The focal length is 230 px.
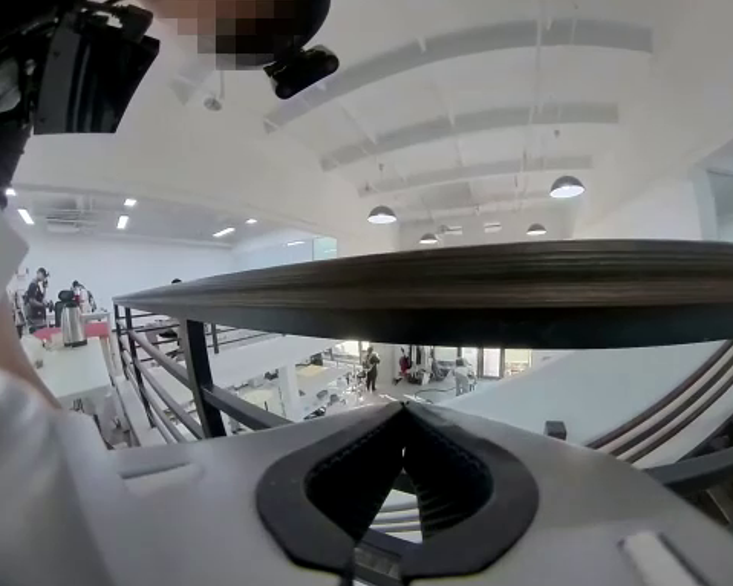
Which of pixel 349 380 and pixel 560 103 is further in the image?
pixel 349 380

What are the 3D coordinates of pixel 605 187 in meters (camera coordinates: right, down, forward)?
(3.844, -1.822, 2.428)

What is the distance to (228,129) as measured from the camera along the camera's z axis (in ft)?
8.355

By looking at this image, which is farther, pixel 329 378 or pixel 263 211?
pixel 329 378

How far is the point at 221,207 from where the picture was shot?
8.730 feet

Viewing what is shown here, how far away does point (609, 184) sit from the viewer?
2263 millimetres

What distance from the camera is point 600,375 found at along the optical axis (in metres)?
0.892

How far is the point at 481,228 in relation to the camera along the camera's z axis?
5.463 meters

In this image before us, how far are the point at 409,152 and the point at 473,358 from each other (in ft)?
18.783

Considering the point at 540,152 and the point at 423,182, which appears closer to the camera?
the point at 540,152

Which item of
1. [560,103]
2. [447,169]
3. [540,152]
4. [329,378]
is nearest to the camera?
[560,103]

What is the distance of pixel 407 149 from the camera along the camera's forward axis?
3355 millimetres

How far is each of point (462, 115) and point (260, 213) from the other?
10.173 ft

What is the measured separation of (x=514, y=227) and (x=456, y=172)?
2479mm

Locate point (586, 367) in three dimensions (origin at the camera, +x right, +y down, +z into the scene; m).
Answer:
(1.249, 0.442, 0.939)

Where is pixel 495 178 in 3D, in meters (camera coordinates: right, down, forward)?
(2.433, -2.287, 3.830)

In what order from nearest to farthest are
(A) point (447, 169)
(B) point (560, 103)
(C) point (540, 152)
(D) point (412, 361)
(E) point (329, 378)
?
(B) point (560, 103) < (C) point (540, 152) < (A) point (447, 169) < (E) point (329, 378) < (D) point (412, 361)

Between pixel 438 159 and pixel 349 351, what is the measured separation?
21.917ft

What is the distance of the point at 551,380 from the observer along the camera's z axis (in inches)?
41.31

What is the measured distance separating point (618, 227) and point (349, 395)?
6119mm

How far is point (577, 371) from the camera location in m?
0.968

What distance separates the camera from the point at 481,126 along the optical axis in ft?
8.272

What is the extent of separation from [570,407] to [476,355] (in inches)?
226.21
